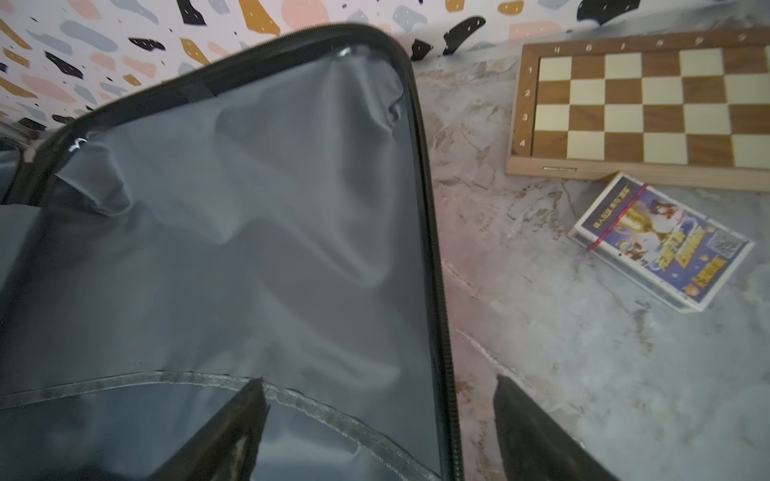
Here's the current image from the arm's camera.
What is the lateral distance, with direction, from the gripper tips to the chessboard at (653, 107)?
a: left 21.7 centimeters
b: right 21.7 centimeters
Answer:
b
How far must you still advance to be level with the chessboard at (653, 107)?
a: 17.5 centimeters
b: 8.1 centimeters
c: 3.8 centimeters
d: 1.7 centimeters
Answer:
a
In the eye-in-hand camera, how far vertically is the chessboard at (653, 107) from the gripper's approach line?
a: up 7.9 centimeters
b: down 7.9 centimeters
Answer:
a
